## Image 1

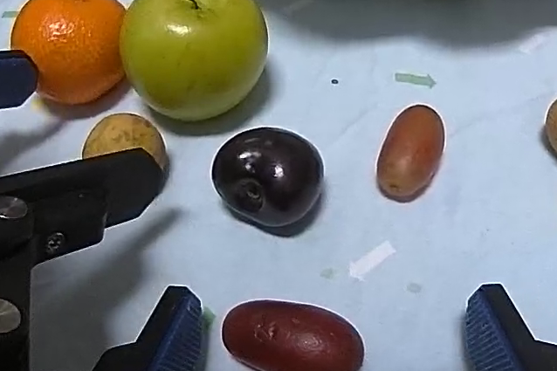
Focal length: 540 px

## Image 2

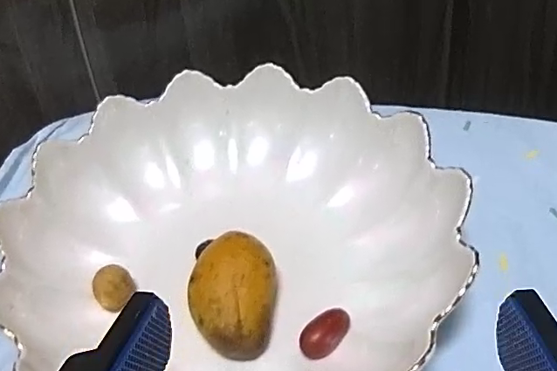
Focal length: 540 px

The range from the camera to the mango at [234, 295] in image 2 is 27.6 centimetres.
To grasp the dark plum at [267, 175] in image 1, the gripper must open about 2.9 centimetres.
